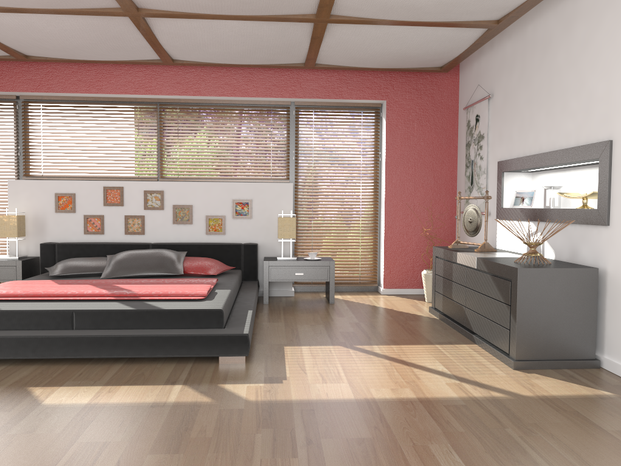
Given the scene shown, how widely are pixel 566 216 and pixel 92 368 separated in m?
3.20

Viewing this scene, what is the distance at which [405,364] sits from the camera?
3.31 metres

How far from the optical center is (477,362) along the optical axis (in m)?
3.36

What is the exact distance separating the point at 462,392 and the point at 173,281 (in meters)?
2.48

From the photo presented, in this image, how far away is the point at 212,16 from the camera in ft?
13.2

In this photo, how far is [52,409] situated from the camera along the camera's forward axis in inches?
99.6

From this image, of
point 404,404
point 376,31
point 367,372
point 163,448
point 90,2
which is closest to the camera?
point 163,448

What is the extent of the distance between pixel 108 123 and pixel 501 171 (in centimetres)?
404

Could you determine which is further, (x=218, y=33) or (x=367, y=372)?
(x=218, y=33)

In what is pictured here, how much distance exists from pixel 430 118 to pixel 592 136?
256 centimetres

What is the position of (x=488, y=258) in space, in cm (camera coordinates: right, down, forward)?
(126, 18, 380)

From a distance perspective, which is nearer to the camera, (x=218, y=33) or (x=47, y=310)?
(x=47, y=310)

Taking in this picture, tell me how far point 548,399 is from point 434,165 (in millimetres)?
3535

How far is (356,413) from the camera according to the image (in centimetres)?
252

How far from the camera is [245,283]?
533 centimetres

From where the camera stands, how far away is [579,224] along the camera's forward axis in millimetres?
3542

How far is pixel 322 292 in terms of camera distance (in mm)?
5974

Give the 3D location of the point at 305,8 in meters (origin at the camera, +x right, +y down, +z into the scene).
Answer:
(-0.03, -1.61, 3.88)

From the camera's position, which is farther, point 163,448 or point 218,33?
point 218,33

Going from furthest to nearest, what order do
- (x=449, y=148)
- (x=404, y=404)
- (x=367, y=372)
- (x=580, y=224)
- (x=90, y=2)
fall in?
(x=449, y=148) > (x=90, y=2) > (x=580, y=224) > (x=367, y=372) > (x=404, y=404)

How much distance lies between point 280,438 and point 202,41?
11.3ft

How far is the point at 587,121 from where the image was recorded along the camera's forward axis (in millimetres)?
3458

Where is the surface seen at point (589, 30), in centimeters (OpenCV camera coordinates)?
(179, -130, 345)
